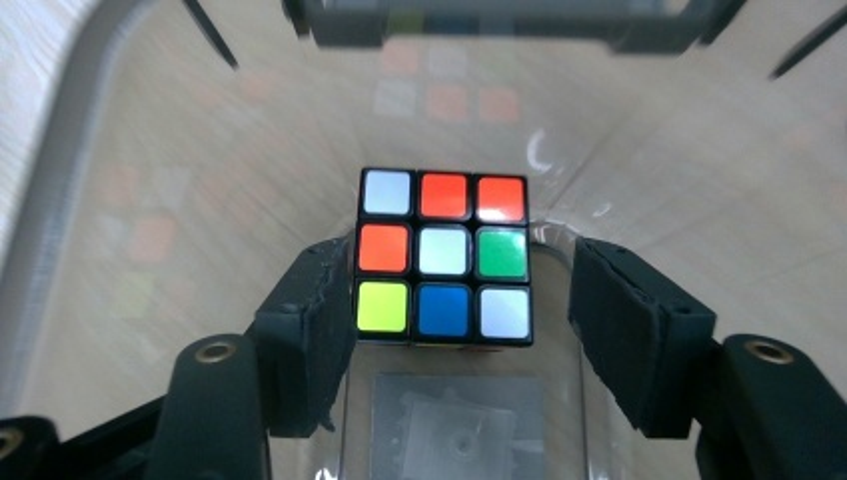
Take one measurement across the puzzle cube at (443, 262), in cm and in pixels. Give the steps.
Real span ≈ 5.4 cm
Opposite edges: (443, 173), (443, 343)
Span in the image = 343 - 173 = 170 px
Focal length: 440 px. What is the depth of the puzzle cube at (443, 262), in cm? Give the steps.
Depth = focal length * real span / span in the image = 440 * 5.4 / 170 = 14.0 cm
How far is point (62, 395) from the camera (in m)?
0.187
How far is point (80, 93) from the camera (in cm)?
22.6
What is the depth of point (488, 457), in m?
0.177
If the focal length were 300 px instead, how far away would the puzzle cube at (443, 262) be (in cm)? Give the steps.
Depth = focal length * real span / span in the image = 300 * 5.4 / 170 = 9.5 cm
